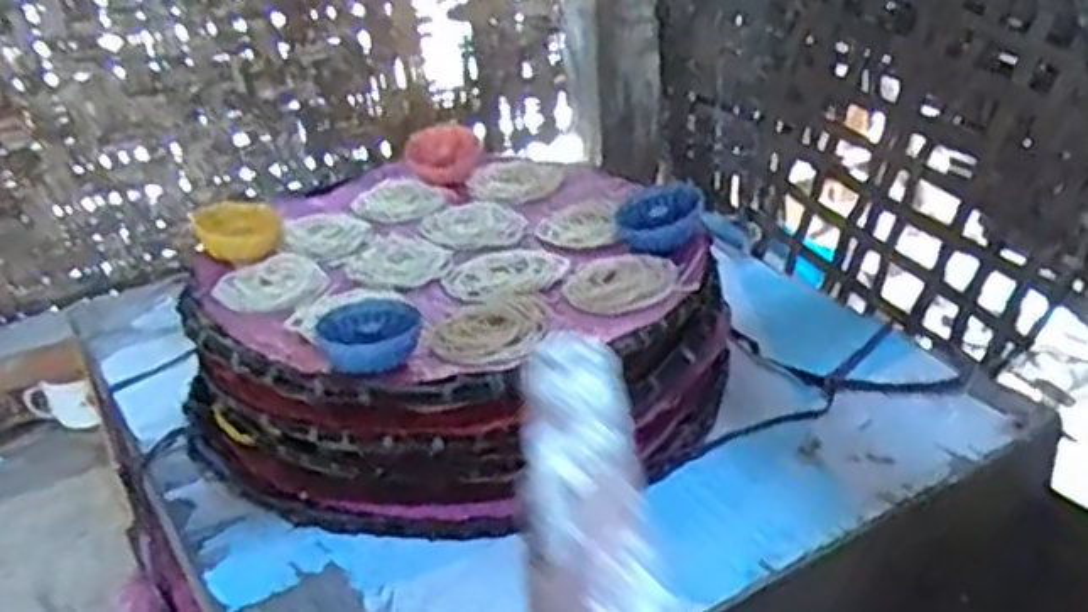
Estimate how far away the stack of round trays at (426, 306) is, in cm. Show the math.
Edges: (178, 313), (728, 313)
Physical span: about 39.1 cm
Span in pixels = 728 - 178 = 550 px
Focal length: about 1040 px
Distance from the camera = focal length * physical span / span in pixels = 1040 * 39.1 / 550 = 73.9 cm
